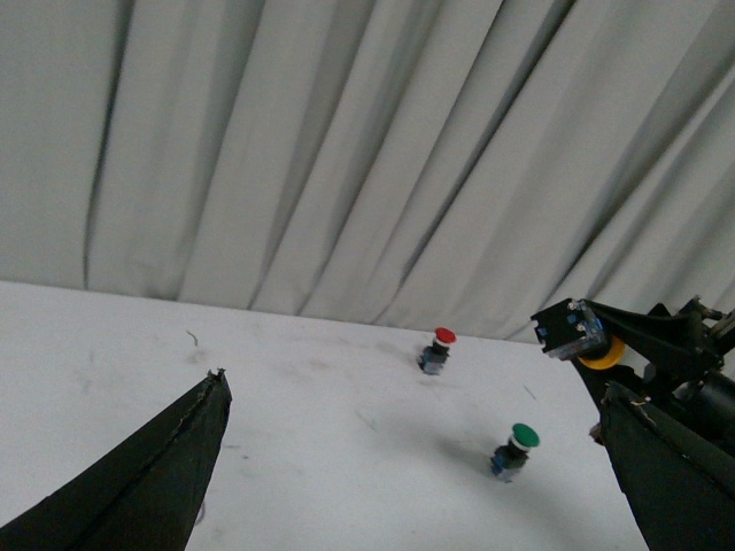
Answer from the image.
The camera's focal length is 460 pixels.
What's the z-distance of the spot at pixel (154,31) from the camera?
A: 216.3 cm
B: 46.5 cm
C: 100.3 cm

B

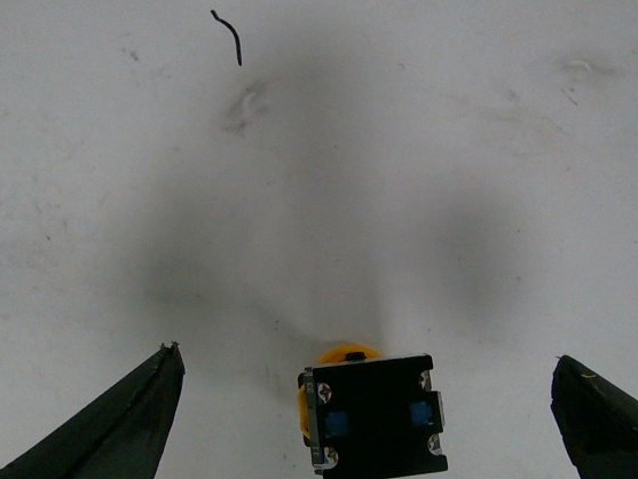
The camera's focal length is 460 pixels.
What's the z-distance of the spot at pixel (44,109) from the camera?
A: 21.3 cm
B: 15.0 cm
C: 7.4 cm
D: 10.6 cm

A

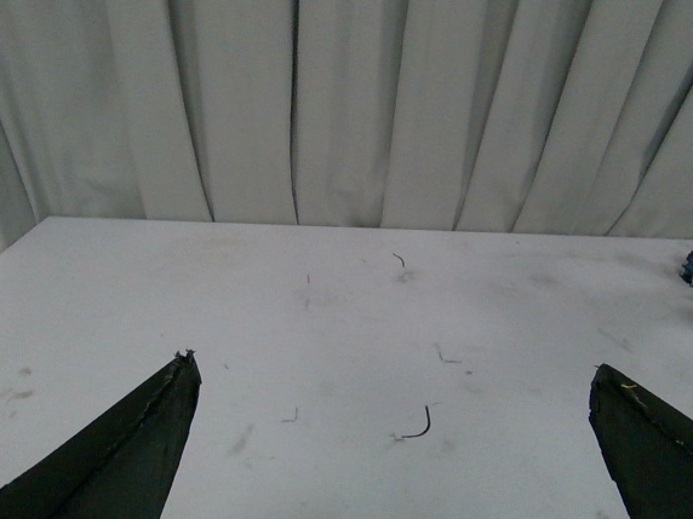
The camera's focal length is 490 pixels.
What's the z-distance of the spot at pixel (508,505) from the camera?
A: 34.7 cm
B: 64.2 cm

A

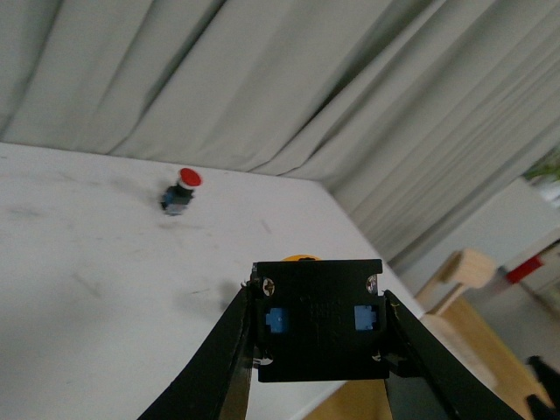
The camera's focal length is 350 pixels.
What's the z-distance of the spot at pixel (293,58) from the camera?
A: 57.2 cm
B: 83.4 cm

A

